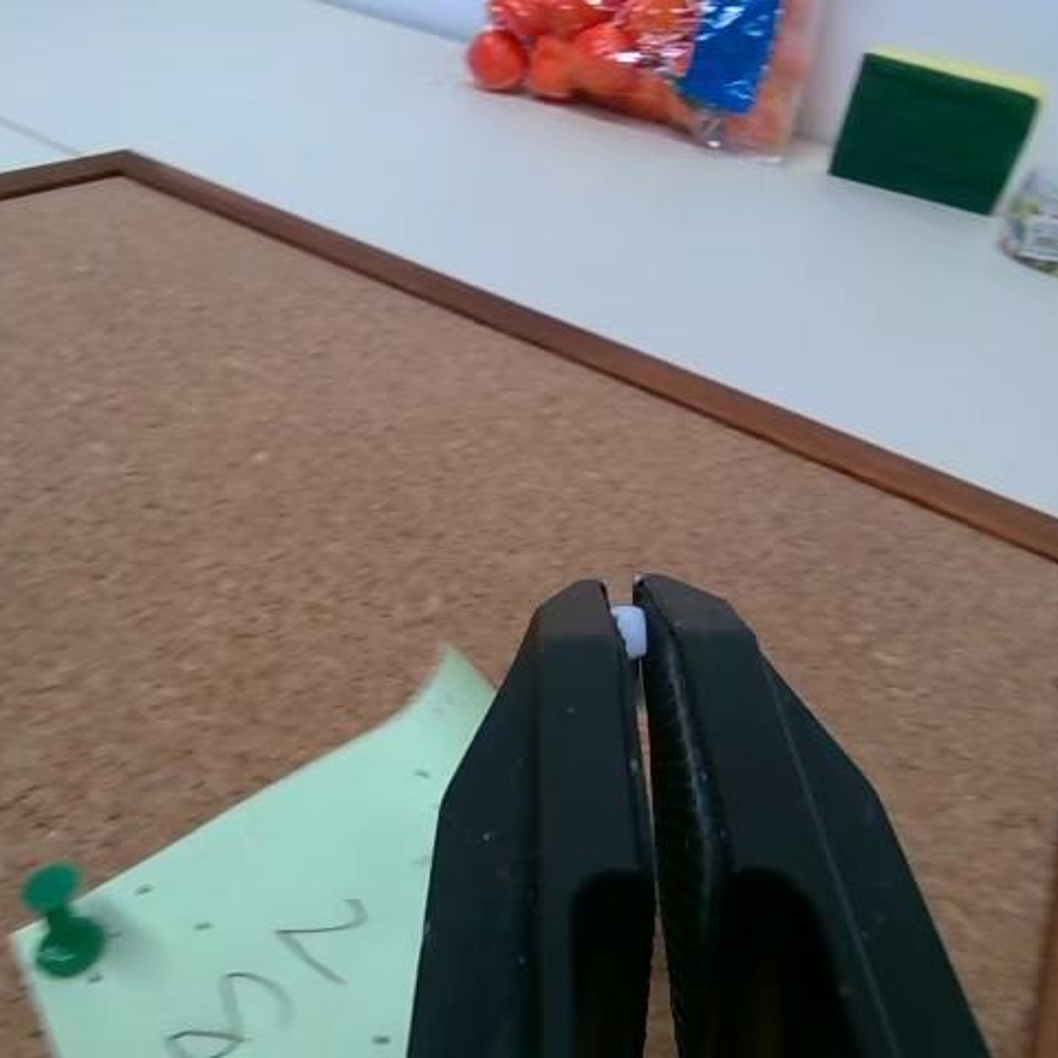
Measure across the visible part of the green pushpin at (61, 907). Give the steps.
Actual size ≈ 1.4 cm
Endpoints: (53, 864), (75, 974)
Apparent size = √((75 − 53)² + (974 − 864)²) = 112 px
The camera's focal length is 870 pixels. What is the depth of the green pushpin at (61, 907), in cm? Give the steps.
Depth = focal length × actual size ÷ apparent size = 870 × 1.4 ÷ 112 = 10.9 cm
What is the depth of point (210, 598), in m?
0.162
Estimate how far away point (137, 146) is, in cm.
40.5
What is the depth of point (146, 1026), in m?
0.105
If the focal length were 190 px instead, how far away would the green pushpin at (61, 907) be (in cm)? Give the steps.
Depth = focal length × actual size ÷ apparent size = 190 × 1.4 ÷ 112 = 2.4 cm
